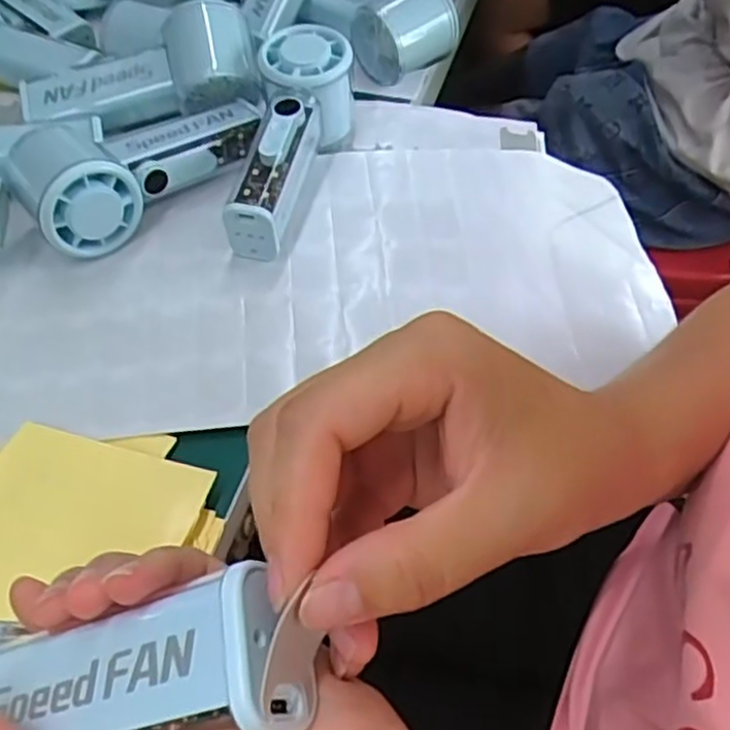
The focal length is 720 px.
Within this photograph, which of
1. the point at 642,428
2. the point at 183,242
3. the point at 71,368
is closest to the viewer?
the point at 642,428

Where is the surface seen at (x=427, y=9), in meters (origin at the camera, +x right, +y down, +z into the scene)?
(0.044, -0.250, 0.508)

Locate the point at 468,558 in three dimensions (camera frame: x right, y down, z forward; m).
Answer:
(0.025, 0.046, 0.172)

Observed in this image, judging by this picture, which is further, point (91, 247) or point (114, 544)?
point (91, 247)

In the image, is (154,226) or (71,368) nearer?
(71,368)

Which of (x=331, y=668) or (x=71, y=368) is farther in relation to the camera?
(x=71, y=368)

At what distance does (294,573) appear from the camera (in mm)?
165

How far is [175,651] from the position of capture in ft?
0.563

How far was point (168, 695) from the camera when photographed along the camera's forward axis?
0.168m

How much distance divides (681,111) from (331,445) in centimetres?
65.9

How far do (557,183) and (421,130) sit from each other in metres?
0.098

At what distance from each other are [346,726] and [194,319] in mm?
262

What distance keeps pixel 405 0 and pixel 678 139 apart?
0.342 m

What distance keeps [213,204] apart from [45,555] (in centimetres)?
23.3

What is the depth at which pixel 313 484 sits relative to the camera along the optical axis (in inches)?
6.66

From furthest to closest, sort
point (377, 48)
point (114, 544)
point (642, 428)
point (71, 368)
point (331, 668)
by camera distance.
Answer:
point (377, 48) → point (71, 368) → point (114, 544) → point (642, 428) → point (331, 668)

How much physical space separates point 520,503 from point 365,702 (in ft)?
0.209

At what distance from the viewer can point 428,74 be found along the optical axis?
545 mm

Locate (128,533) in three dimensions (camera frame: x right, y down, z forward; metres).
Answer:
(-0.109, 0.078, 0.332)

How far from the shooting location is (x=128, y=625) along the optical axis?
0.183 metres

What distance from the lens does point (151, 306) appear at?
15.69 inches

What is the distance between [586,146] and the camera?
0.761 metres

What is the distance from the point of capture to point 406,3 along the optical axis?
50.1 cm
